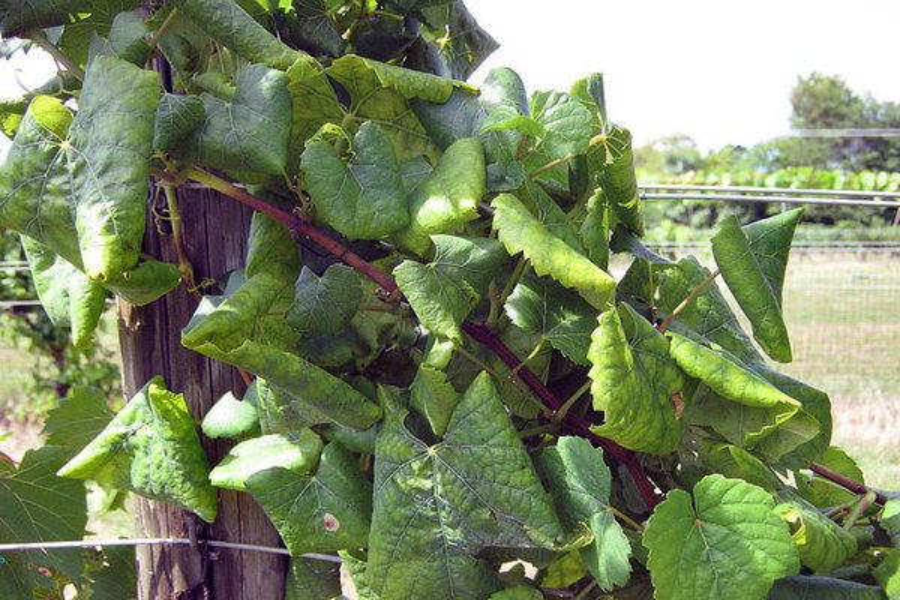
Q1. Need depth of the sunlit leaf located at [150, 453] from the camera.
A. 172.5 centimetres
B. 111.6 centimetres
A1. B

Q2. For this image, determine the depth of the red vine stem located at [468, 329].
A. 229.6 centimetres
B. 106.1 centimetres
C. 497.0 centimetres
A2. B

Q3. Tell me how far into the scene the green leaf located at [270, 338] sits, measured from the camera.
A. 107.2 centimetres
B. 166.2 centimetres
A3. A

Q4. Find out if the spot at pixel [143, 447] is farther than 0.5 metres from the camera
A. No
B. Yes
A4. B

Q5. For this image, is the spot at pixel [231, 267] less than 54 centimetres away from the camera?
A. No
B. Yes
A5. A

